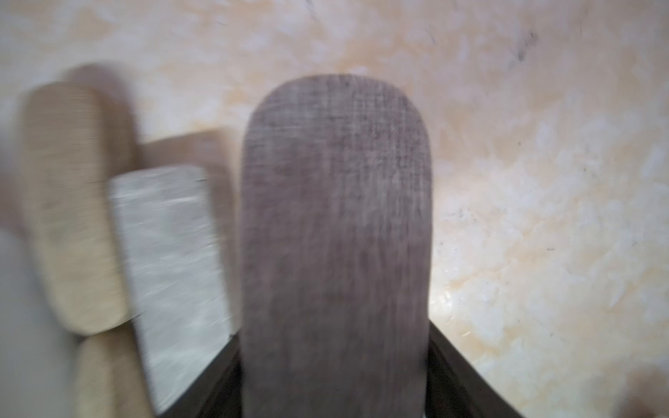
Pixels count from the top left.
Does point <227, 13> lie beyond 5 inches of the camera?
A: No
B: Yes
B: Yes
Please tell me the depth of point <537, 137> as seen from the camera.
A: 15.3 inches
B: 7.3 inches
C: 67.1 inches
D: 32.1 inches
B: 7.3 inches
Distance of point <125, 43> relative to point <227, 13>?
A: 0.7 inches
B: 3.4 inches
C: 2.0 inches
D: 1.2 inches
B: 3.4 inches
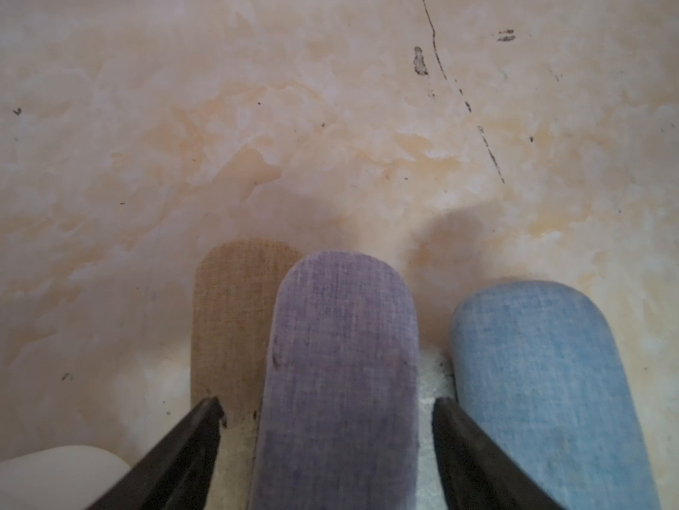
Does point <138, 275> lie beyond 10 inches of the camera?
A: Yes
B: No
B: No
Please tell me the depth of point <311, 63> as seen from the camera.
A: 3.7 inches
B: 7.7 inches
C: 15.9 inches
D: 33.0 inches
B: 7.7 inches
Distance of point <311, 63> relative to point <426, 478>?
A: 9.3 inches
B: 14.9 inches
A: 9.3 inches
